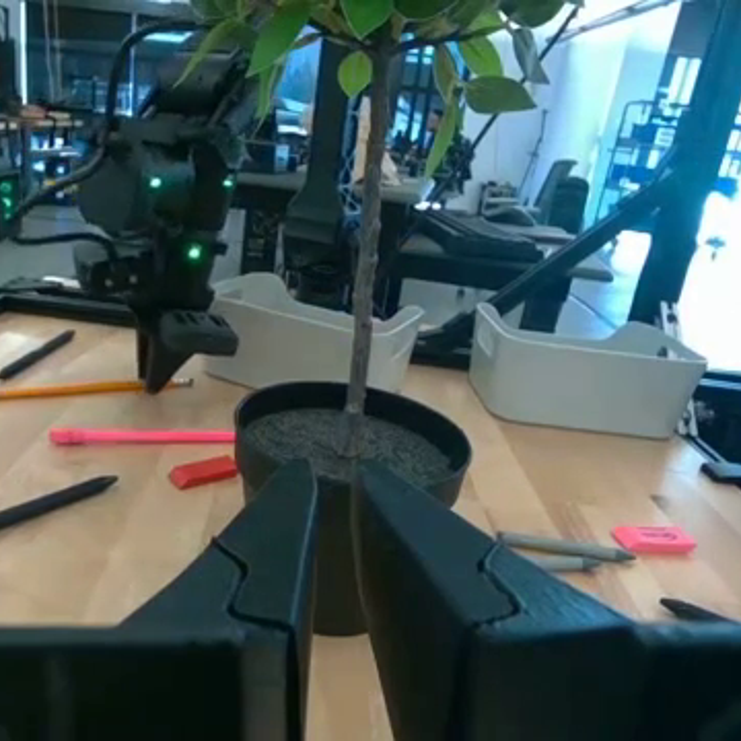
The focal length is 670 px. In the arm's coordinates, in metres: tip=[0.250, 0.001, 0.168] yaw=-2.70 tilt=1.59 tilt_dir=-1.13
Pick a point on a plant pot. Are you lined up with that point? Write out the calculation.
Plant pot: at (346, 445)
Where the gripper would land if lowered straight down: below the picture
Gap right in the picture ≈ 0.036 m
Gap up in the picture ≈ 0.221 m
Picture right, in the arm's axes = (cos(yaw), sin(yaw)) = (cos(-2.70), sin(-2.70)) = (-0.904, -0.427)
Picture up, in the arm's axes = (-sin(yaw), cos(yaw)) = (0.427, -0.904)
Move = gap right × picture right + gap up × picture up = 0.036 × (-0.904, -0.427) + 0.221 × (0.427, -0.904) = (0.062, -0.215) m
Target = tip + move = (0.250, 0.001) + (0.062, -0.215) = (0.312, -0.214) m
Distance to move = √(0.062² + (-0.215)²) = 0.224 m
Lined up (within 0.02 m)? 0.224 ≥ 0.02, so no
